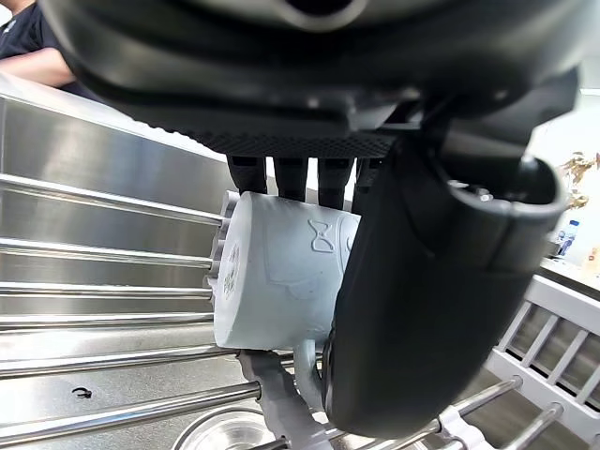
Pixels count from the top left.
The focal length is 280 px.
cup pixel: (277,272)
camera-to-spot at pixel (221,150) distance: 7.5 cm
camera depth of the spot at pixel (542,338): 21.8 cm
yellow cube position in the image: Not in this picture
